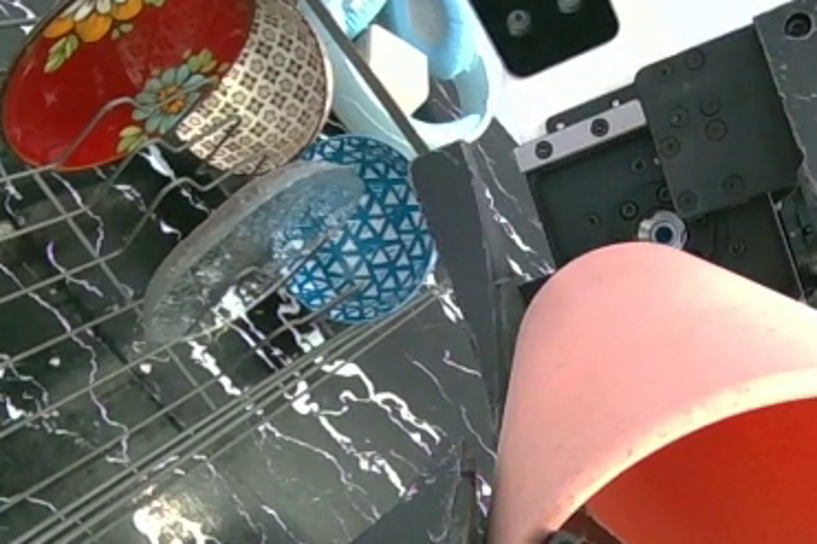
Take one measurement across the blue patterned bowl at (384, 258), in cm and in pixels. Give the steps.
Actual span ≈ 11.6 cm
Edge pixels: (357, 322), (375, 140)
Span in the image = sqrt((375 - 357)^2 + (322 - 140)^2) = 183 px
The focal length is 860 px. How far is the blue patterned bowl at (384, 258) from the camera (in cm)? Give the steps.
Depth = focal length * actual span / span in the image = 860 * 11.6 / 183 = 54.5 cm
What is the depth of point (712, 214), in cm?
27.1
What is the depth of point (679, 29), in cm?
83.0
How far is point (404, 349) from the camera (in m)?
0.644
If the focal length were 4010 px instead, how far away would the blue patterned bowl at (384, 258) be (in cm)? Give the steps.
Depth = focal length * actual span / span in the image = 4010 * 11.6 / 183 = 254.2 cm
